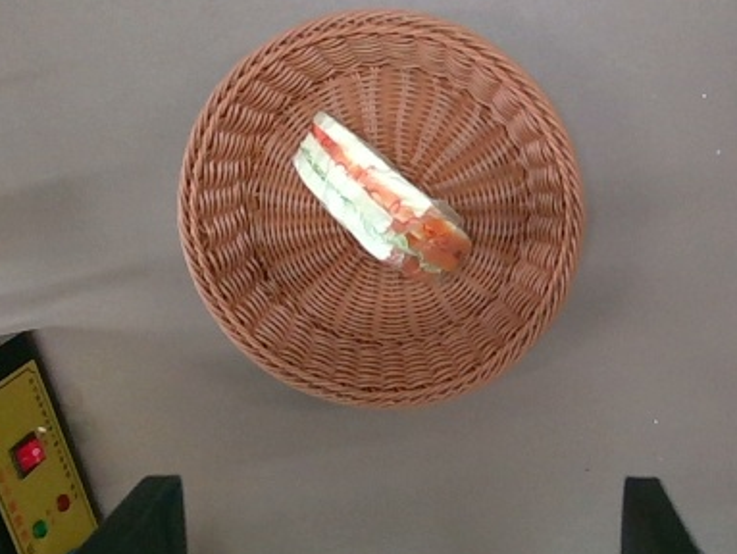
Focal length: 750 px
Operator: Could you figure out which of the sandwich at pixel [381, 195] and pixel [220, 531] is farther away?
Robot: Pixel [220, 531]
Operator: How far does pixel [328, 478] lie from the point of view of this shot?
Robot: 66.8 cm
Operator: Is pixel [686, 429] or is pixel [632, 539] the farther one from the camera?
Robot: Pixel [686, 429]
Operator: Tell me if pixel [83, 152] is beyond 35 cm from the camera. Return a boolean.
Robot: True
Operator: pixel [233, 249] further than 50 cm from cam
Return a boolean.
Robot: True
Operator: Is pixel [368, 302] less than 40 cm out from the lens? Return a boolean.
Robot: False
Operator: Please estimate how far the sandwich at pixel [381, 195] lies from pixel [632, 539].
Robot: 36.0 cm
